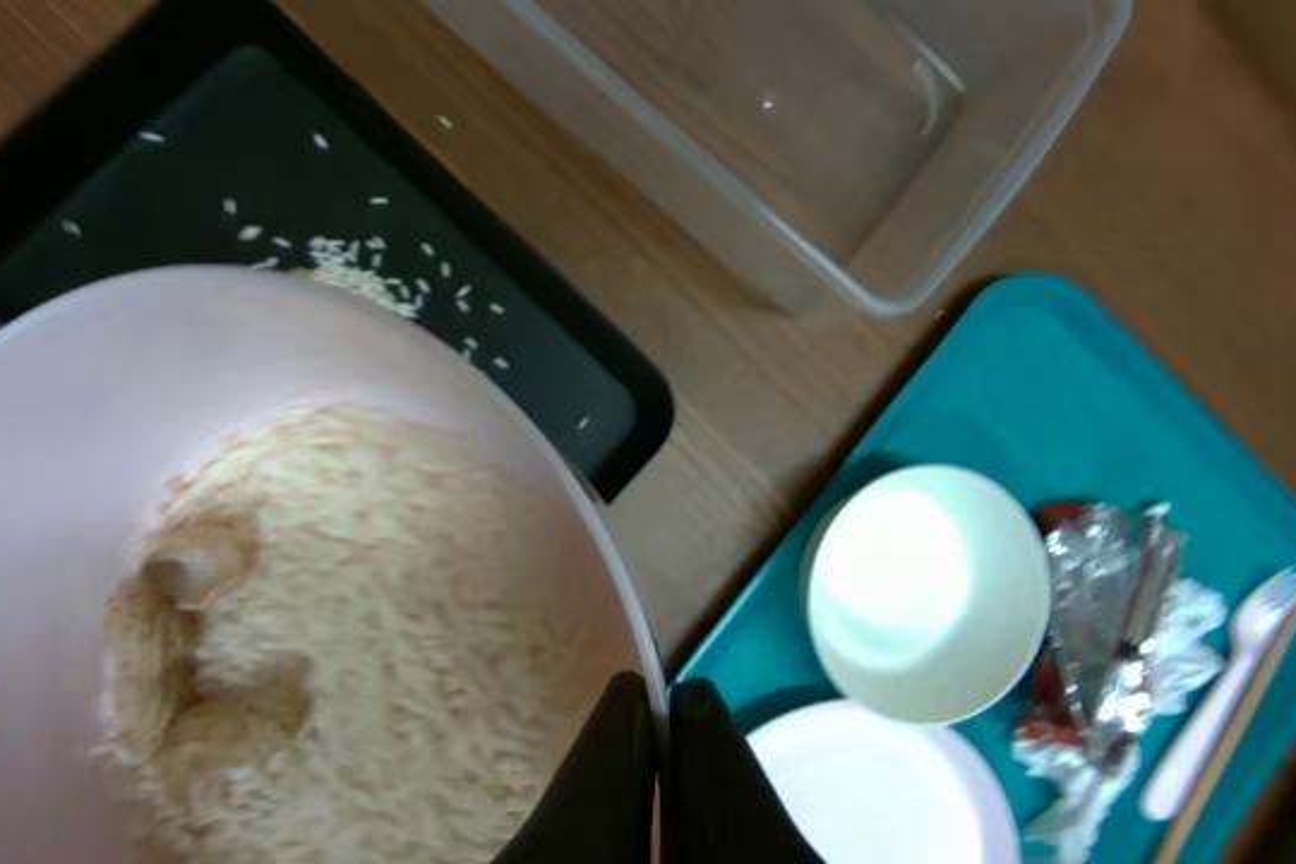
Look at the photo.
What's the grasp width for the bowl seen at x=930, y=565?
=> 112 millimetres
For the fork and the black tray, whose distance to the camera is larger?
=> The fork
Looking at this photo, what's the depth of the wooden stick?
=> 442 millimetres
